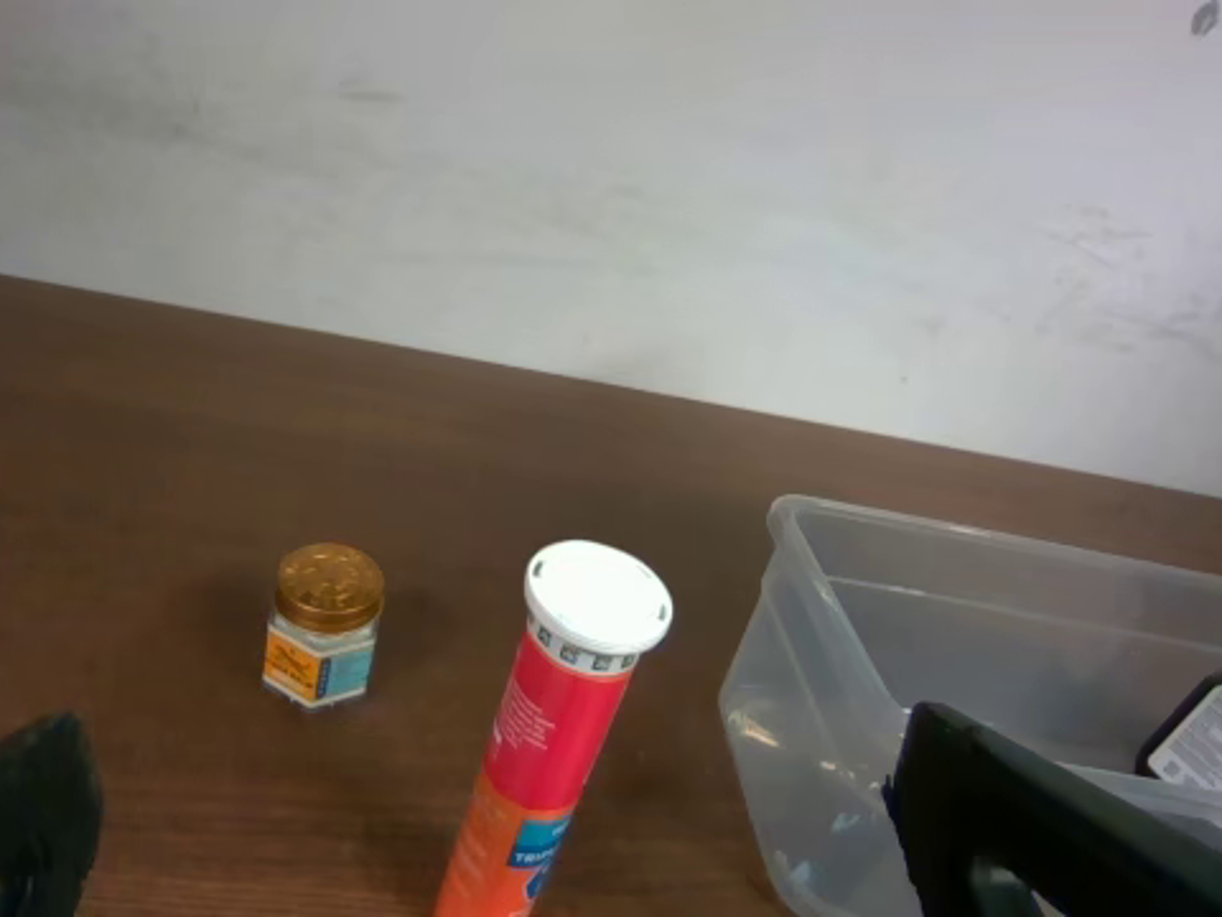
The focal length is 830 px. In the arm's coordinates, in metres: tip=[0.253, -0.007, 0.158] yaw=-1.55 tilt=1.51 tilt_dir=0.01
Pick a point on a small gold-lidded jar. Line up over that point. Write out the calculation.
Small gold-lidded jar: pixel (327, 625)
Going straight down, the gripper lands: below the image
Error right in the image ≈ -0.033 m
Error up in the image ≈ 0.160 m
Image right, in the arm's axes = (cos(yaw), sin(yaw)) = (cos(-1.55), sin(-1.55)) = (0.021, -1.000)
Image up, in the arm's axes = (-sin(yaw), cos(yaw)) = (1.000, 0.021)
Move = error right · image right + error up · image up = -0.033 · (0.021, -1.000) + 0.160 · (1.000, 0.021) = (0.159, 0.036) m
Goal = tip + move = (0.253, -0.007) + (0.159, 0.036) = (0.412, 0.029) m
Length of the move = √(0.159² + 0.036²) = 0.163 m
Lined up already (within 0.02 m)? 0.163 ≥ 0.02, so no
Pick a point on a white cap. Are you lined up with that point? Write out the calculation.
White cap: pixel (599, 599)
Going straight down, the gripper lands: below the image
Error right in the image ≈ 0.031 m
Error up in the image ≈ 0.076 m
Image right, in the arm's axes = (cos(yaw), sin(yaw)) = (cos(-1.55), sin(-1.55)) = (0.021, -1.000)
Image up, in the arm's axes = (-sin(yaw), cos(yaw)) = (1.000, 0.021)
Move = error right · image right + error up · image up = 0.031 · (0.021, -1.000) + 0.076 · (1.000, 0.021) = (0.077, -0.029) m
Goal = tip + move = (0.253, -0.007) + (0.077, -0.029) = (0.330, -0.036) m
Length of the move = √(0.077² + (-0.029)²) = 0.082 m
Lined up (within 0.02 m)? 0.082 ≥ 0.02, so no
